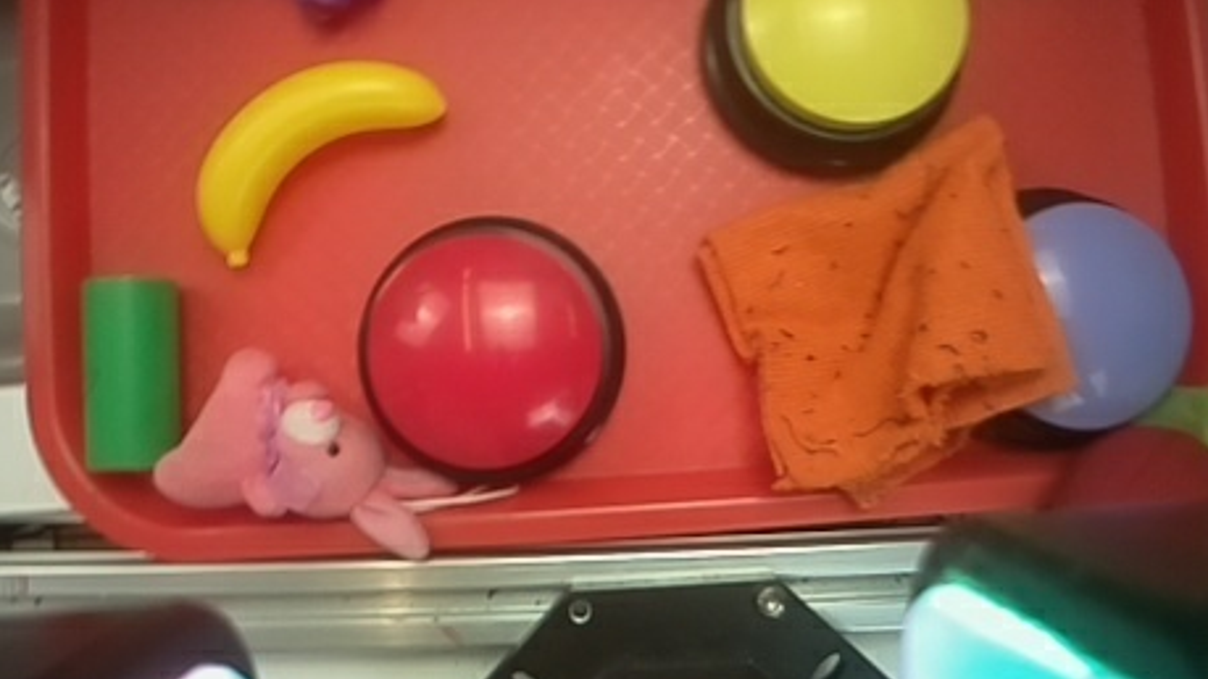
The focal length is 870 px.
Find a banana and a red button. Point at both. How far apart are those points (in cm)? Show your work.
Banana: at (306, 146), depth ≈ 27.3 cm
Red button: at (490, 343), depth ≈ 25.7 cm
Difference in the image plane ≈ 8.7 cm
Depth difference = 27.3 − 25.7 = 1.6 cm
Total distance = √(difference in the image plane² + depth difference²) = √(8.7² + 1.6²) = 8.8 cm
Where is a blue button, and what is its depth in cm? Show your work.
Location: (1111, 317)
Opposite edges: (1089, 436), (1113, 206)
Span in the image = √((1113 − 1089)² + (436 − 206)²) = 231 px
Real span ≈ 7.4 cm
Distance from the camera = focal length × real span / span in the image = 870 × 7.4 / 231 = 27.9 cm
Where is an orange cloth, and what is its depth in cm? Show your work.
Location: (896, 317)
Opposite edges: (757, 378), (1032, 259)
Span in the image = √((1032 − 757)² + (378 − 259)²) = 300 px
Real span ≈ 8.9 cm
Distance from the camera = focal length × real span / span in the image = 870 × 8.9 / 300 = 25.8 cm
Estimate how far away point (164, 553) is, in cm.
27.0
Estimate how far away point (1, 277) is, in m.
0.282
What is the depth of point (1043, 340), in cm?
24.5
